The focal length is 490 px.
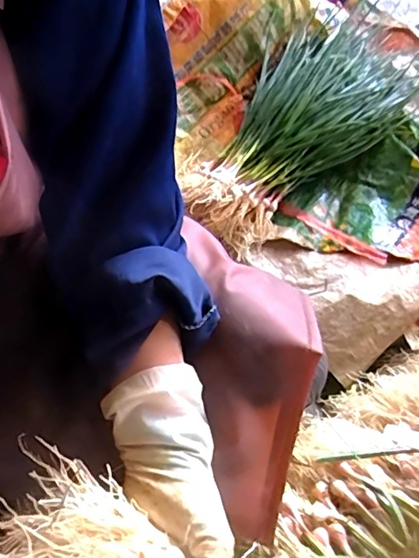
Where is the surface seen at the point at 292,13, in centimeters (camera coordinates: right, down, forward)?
(15.6, -49.8, 96.2)

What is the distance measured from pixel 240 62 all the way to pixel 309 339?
0.748 metres

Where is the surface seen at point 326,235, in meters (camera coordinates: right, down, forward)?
(0.203, -0.074, 0.869)

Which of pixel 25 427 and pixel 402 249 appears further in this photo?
pixel 402 249

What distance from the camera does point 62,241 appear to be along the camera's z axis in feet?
1.084

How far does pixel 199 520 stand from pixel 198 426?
0.064m

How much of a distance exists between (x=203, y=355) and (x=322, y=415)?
0.969 feet

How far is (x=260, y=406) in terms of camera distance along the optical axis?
1.171 ft

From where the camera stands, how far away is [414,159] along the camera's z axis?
88.8 cm

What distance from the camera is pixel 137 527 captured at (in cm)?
28.4

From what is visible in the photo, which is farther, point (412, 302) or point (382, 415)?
point (412, 302)

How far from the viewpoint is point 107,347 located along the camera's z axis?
0.335 metres

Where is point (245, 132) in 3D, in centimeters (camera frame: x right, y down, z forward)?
(6.5, -26.5, 91.3)

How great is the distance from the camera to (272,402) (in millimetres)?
357

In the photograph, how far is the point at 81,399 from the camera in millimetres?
368

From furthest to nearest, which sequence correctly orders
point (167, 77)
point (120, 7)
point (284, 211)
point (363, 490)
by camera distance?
point (284, 211)
point (363, 490)
point (167, 77)
point (120, 7)

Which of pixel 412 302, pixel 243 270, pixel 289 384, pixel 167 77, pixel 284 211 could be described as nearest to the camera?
pixel 167 77

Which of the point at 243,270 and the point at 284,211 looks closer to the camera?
the point at 243,270

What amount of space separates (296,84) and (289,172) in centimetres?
16.0

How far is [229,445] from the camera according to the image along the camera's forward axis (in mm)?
356

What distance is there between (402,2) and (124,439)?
117.3 centimetres

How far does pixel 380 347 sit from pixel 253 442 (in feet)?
1.541

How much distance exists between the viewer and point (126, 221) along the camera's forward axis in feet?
1.100
